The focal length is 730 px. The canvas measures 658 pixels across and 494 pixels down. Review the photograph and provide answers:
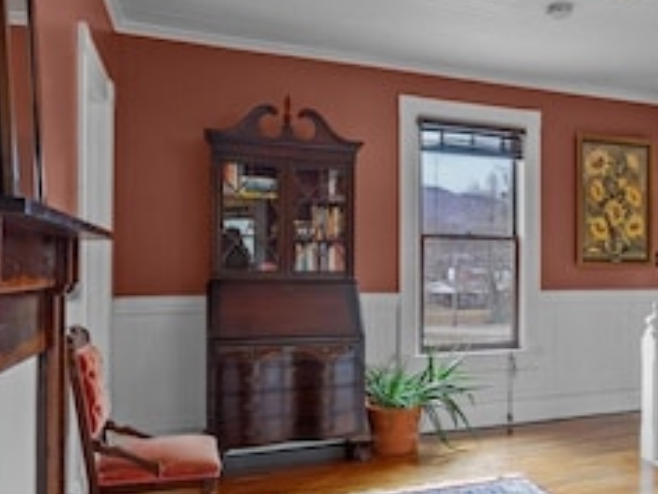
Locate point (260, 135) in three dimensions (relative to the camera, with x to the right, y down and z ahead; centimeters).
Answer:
(-35, -69, 485)

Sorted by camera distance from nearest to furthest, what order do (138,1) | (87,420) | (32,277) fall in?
(32,277) < (87,420) < (138,1)

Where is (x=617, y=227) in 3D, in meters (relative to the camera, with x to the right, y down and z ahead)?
(2.35, -0.16, 5.54)

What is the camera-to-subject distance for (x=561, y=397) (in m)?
5.41

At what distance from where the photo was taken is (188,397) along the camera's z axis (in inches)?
197

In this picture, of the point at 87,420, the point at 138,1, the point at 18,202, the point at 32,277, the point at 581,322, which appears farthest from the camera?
the point at 581,322

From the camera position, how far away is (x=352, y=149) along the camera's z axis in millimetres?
4872

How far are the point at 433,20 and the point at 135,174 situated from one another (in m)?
2.03

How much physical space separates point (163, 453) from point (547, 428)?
116 inches

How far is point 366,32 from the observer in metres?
4.64

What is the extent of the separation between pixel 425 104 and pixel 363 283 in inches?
53.0

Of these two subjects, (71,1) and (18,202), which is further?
(71,1)

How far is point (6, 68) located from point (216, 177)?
2.69 metres

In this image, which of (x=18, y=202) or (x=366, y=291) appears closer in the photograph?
(x=18, y=202)

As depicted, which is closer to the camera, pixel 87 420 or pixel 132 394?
pixel 87 420

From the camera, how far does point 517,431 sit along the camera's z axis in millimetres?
5046

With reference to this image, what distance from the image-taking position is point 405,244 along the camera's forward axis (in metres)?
5.20

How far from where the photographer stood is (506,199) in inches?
214

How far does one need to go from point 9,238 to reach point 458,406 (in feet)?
12.5

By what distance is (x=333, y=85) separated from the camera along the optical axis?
16.8ft

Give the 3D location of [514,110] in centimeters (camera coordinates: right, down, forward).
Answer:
(143, -104, 537)

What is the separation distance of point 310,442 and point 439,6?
2.64m

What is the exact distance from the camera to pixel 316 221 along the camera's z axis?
490 cm
